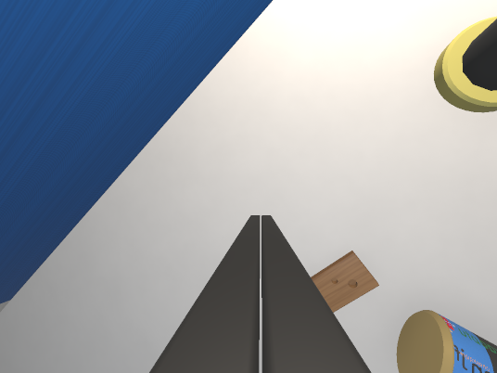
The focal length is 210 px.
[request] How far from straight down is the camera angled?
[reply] 20 degrees
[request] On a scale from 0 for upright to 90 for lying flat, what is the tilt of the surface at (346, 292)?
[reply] 90 degrees
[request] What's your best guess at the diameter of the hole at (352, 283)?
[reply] 1.0 centimeters
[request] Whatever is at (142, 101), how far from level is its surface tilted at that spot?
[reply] 90 degrees
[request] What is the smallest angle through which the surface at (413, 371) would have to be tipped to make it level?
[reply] 90 degrees
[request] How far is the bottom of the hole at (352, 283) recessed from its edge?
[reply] 0.7 centimeters
